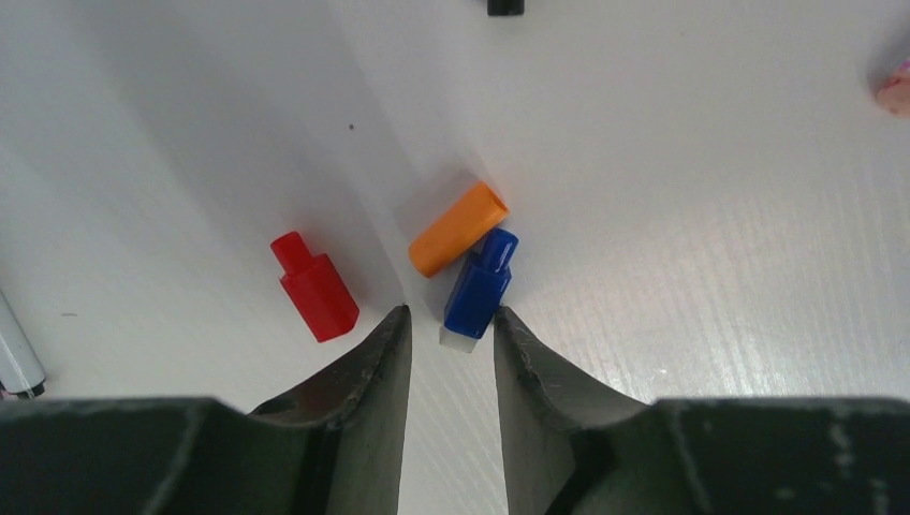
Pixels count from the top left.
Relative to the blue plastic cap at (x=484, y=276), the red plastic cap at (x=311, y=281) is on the left in the image.
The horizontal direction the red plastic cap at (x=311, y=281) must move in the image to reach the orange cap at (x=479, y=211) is right.
